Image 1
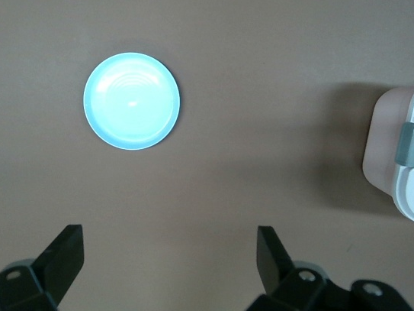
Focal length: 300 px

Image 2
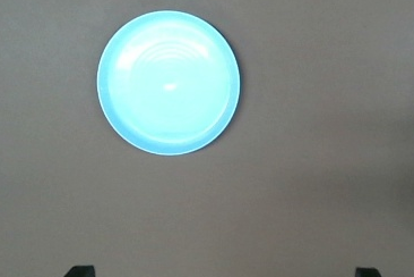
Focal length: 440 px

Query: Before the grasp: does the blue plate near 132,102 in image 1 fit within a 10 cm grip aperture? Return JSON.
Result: {"result": false}
